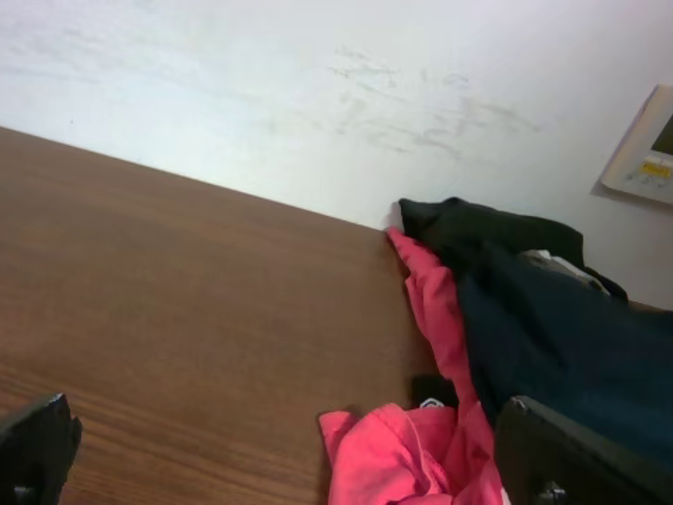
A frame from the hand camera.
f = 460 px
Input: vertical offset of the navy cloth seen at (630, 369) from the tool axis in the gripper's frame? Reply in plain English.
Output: The up/down move of the end effector in its own frame that lines it up with the navy cloth seen at (630, 369) is 135 millimeters down.
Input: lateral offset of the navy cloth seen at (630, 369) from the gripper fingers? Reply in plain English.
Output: The horizontal offset in the image from the tool tip to the navy cloth seen at (630, 369) is 240 millimeters right.
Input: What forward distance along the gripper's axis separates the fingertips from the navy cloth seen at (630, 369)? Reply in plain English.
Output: To be level with the navy cloth seen at (630, 369), the gripper must still advance 182 millimeters.
